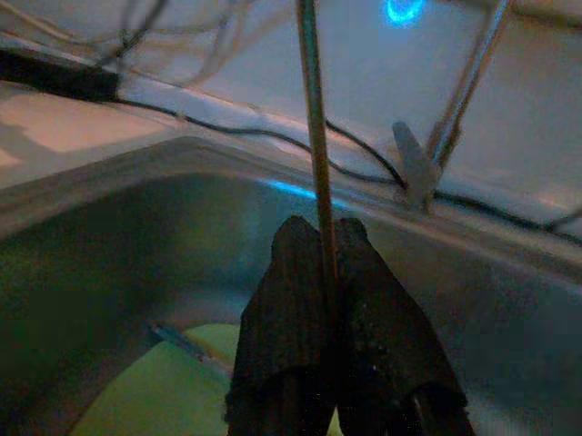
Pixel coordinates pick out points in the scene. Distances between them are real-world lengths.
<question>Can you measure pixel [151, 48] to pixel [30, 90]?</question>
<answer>6 inches</answer>
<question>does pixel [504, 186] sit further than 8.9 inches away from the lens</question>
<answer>yes</answer>
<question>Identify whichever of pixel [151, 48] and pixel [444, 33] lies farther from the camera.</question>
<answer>pixel [151, 48]</answer>
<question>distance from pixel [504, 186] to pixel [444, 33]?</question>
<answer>7 inches</answer>
